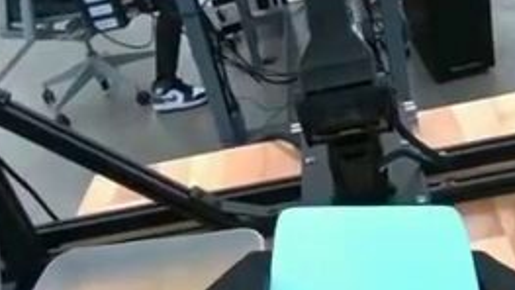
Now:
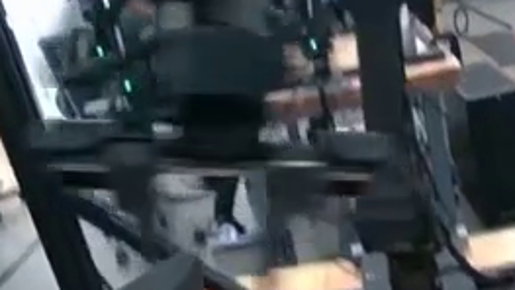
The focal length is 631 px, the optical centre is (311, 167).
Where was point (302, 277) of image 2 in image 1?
[236, 161]
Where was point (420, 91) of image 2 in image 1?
out of view
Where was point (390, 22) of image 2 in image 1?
out of view
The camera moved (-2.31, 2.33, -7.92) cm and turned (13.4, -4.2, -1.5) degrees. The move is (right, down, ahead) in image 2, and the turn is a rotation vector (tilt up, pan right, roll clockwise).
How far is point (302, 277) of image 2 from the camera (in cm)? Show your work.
Match in image 1: (236, 161)
Lens distortion: small
Without the rotation = (236, 161) rotated by (-13.4, 4.2, 1.5) degrees = (280, 309)
Parallax in y = 309 − 277 = 32 px
Pixels from centre = 309 − 167 = 142 px
Depth = (focal length × move down − pixels from centre × move ahead) / parallax = (631 × 2.33 − 142 × (-7.92)) / 32 = (1470.23 − (-1124.64)) / 32 = 2594.87 / 32 = 81.1 cm
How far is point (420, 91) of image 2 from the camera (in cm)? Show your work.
Match in image 1: out of view, so can't triangulate
Depth by eye ≈ 184.6 cm
